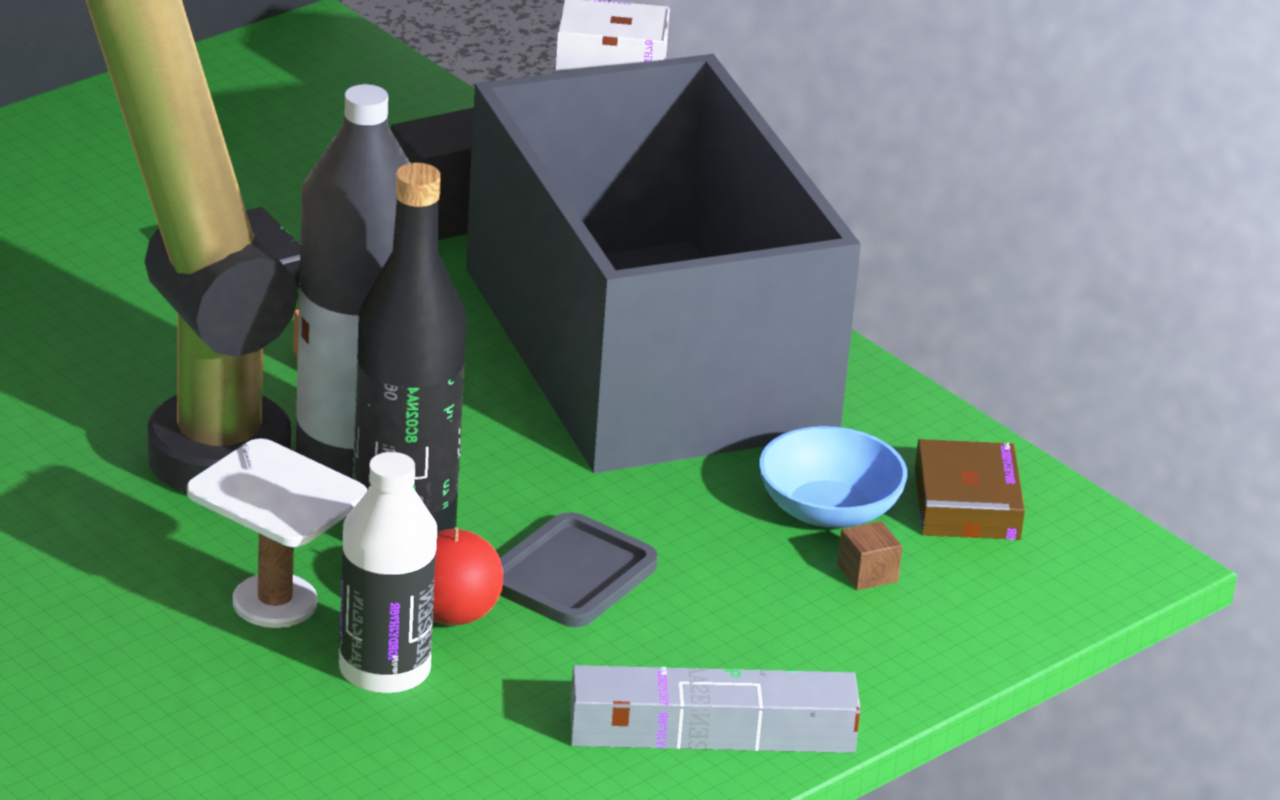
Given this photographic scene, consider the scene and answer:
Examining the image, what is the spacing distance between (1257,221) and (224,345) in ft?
3.042

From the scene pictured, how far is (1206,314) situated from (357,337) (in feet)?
2.803

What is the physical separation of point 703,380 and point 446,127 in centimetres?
39.4

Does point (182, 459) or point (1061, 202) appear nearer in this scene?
point (182, 459)

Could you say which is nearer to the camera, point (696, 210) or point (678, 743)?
point (678, 743)

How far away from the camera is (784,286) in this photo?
3092 mm

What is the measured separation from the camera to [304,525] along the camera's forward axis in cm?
286.9

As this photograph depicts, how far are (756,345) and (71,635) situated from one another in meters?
0.560

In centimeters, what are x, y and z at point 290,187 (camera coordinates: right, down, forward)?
(-28.7, -17.5, 344.4)

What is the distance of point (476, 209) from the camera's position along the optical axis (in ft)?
10.844

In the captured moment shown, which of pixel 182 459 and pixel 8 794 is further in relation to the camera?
pixel 182 459

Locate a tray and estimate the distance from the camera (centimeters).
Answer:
[575,569], 301.4 centimeters

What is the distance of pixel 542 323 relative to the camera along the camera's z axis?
10.460 feet

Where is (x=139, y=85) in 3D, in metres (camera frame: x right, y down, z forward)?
(-0.342, -0.215, 2.866)

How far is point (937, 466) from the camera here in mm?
3111

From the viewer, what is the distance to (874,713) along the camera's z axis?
2899 millimetres

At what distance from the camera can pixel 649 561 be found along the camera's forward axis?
3.015 metres

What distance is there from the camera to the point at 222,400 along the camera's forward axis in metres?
3.040
